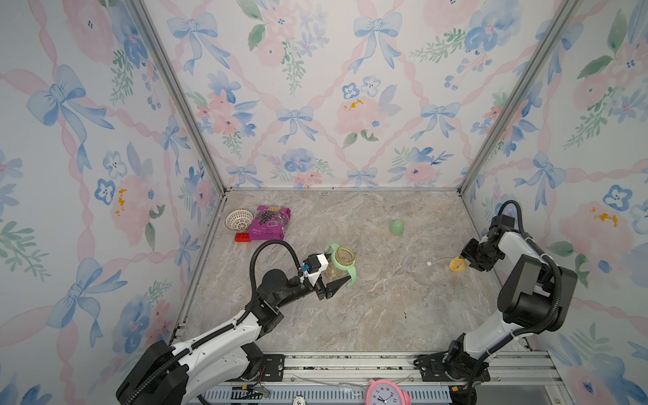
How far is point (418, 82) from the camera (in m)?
0.891
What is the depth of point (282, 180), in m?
1.235
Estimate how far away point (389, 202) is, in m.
1.194
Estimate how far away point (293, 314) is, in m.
0.861
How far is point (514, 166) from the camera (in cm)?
93.6
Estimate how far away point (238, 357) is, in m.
0.619
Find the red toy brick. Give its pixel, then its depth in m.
(238, 237), 1.032 m
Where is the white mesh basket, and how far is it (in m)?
(239, 220), 1.093 m
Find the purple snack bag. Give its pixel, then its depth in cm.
(269, 222), 101.9 cm
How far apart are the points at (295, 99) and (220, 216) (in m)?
0.612
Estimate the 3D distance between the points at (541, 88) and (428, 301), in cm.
79.5
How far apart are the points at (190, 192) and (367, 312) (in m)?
0.825
